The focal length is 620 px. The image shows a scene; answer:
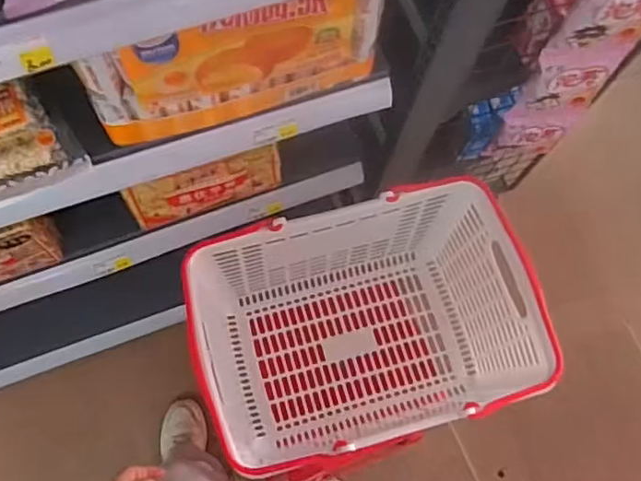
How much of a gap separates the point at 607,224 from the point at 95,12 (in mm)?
1349

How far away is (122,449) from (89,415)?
107 mm

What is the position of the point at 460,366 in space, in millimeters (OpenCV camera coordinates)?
(213, 192, 964)

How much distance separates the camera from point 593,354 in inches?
58.55

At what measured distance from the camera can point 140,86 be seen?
62.8 cm

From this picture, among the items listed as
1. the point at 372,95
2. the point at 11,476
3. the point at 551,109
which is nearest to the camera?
the point at 372,95

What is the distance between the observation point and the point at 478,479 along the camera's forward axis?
1305mm

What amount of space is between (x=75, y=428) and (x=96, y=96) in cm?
94.5

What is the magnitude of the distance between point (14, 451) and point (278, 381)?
68.4 cm

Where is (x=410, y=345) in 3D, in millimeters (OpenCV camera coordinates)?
(141, 164, 984)

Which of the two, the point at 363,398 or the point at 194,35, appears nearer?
the point at 194,35

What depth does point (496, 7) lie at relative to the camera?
667 millimetres

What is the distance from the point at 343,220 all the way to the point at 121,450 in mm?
853

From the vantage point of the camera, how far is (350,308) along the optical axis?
3.292ft

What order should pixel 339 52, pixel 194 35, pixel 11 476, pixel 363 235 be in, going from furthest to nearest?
pixel 11 476
pixel 363 235
pixel 339 52
pixel 194 35

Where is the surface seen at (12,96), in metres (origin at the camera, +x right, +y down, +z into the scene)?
(-0.340, -0.159, 0.668)

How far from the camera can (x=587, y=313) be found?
1494 mm

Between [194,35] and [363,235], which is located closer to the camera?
[194,35]

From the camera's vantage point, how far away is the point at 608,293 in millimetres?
1496

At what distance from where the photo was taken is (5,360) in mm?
1227

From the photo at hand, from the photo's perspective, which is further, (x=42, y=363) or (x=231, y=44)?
(x=42, y=363)

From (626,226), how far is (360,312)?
0.861 metres

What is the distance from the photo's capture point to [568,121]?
887 millimetres
